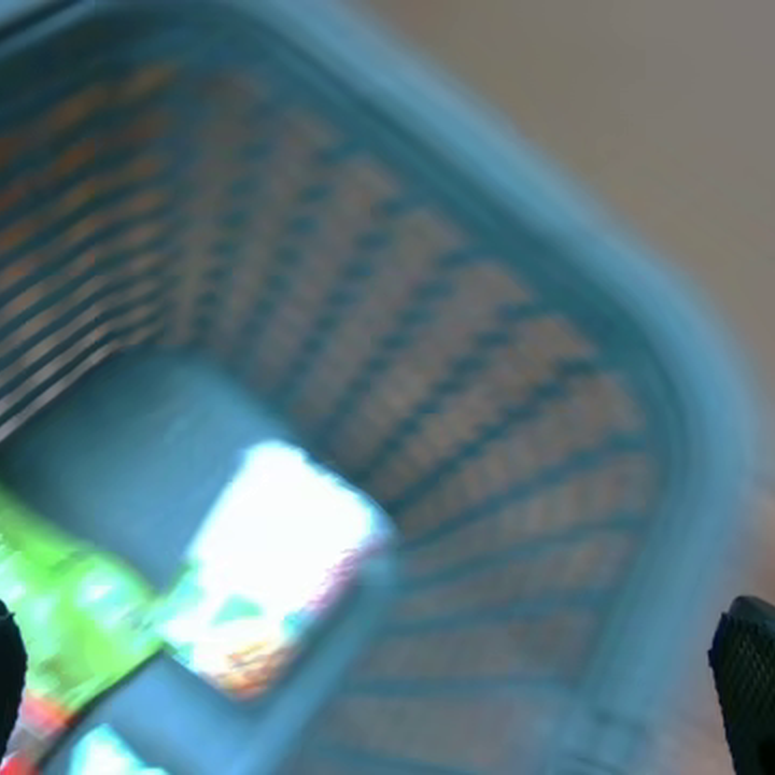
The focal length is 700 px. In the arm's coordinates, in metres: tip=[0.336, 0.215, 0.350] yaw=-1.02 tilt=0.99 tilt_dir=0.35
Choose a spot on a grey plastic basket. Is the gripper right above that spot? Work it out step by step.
Grey plastic basket: pixel (29, 190)
Spot straight below the gripper: (180, 732)
Gap right in the picture ~ -0.097 m
Gap up in the picture ~ 0.178 m
Picture right, in the arm's axes = (cos(yaw), sin(yaw)) = (cos(-1.02), sin(-1.02)) = (0.523, -0.852)
Picture up, in the arm's axes = (-sin(yaw), cos(yaw)) = (0.852, 0.523)
Move = gap right * picture right + gap up * picture up = -0.097 * (0.523, -0.852) + 0.178 * (0.852, 0.523) = (0.101, 0.176) m
New position = tip + move = (0.336, 0.215) + (0.101, 0.176) = (0.437, 0.391) m
Distance to move = sqrt(0.101**2 + 0.176**2) = 0.203 m
Lined up (within 0.02 m)? 0.203 >= 0.02, so no
